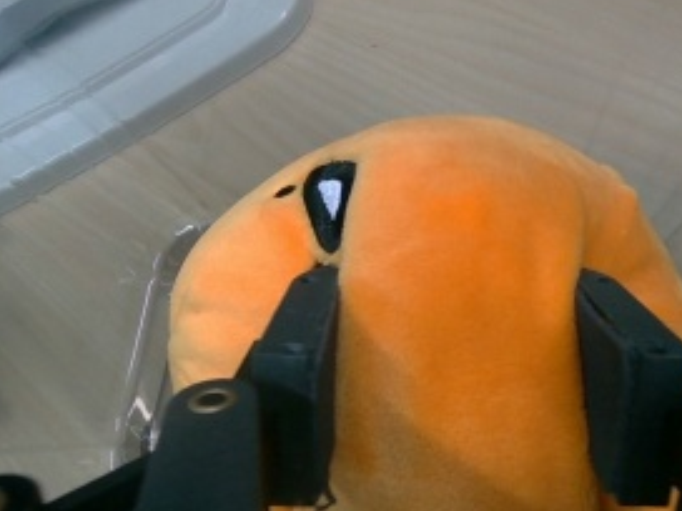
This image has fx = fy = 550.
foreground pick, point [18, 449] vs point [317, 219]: point [317, 219]
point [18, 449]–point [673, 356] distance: 25.7 centimetres
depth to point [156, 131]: 27.9 centimetres
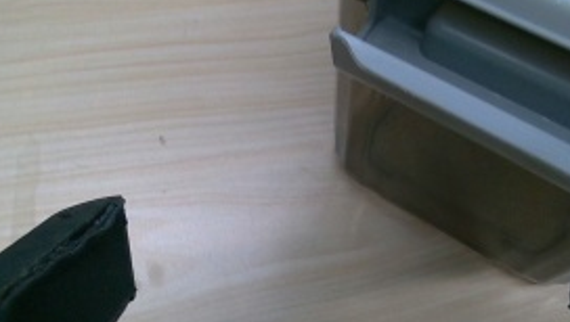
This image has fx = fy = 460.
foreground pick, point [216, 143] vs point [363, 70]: point [363, 70]
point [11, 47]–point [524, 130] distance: 25.7 centimetres
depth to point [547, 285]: 18.0 centimetres
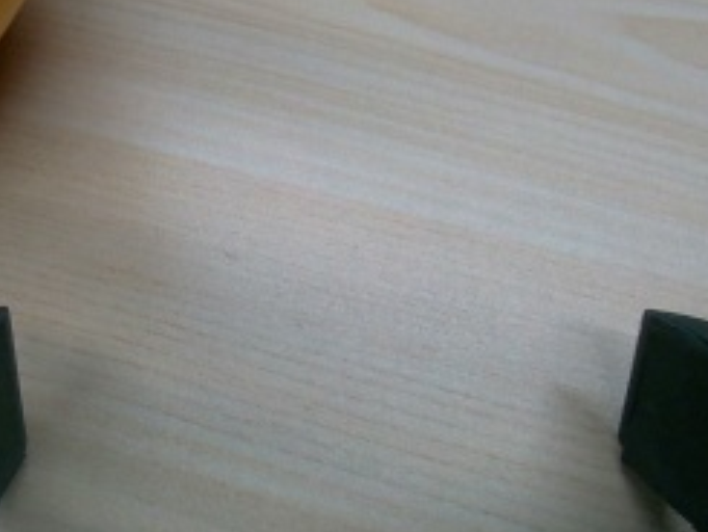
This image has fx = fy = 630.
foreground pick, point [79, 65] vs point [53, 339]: point [53, 339]
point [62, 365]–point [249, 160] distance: 5.3 centimetres
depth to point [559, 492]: 10.0 centimetres
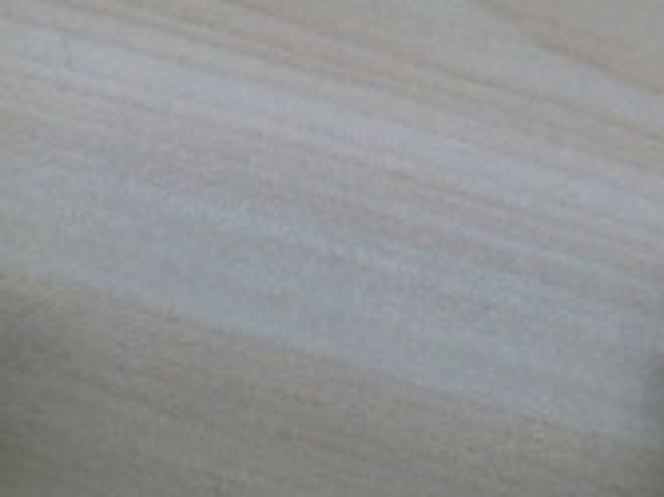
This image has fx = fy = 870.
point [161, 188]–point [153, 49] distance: 2.3 centimetres
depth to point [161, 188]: 11.2 centimetres
